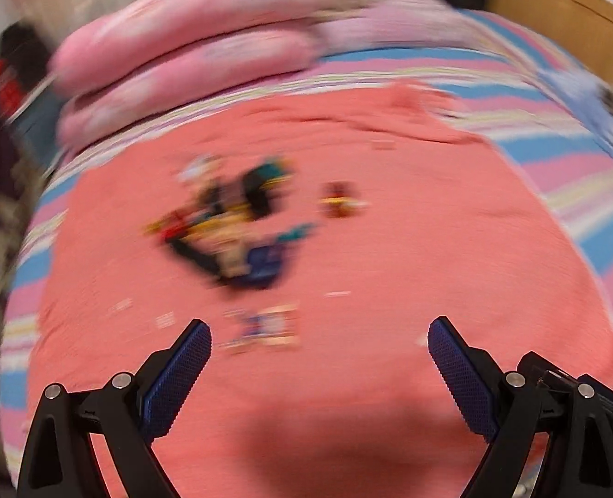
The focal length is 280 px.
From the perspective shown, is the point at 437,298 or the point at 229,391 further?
the point at 437,298

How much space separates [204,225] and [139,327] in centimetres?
16.0

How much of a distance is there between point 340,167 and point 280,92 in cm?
29.9

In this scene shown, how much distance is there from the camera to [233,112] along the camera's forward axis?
494mm

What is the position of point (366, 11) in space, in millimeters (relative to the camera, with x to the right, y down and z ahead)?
(162, -700, 613)

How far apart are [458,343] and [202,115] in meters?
0.629

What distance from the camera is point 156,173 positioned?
0.442 m

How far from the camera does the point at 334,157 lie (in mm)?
410

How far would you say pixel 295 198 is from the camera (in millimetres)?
376

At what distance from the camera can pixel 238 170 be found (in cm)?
42.8

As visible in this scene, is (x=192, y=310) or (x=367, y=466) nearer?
(x=367, y=466)

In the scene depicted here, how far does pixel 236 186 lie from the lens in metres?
0.348

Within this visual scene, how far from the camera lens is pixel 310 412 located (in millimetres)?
223

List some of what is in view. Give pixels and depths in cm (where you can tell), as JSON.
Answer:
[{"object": "striped bed", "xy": [606, 169]}, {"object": "coral blanket", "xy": [375, 243], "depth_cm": 32.3}]

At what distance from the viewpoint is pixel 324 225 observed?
13.61 inches

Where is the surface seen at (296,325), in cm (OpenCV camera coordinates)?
(-1.0, 7.6, 27.9)

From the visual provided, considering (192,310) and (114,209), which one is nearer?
(192,310)

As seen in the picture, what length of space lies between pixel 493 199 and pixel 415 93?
0.246 m
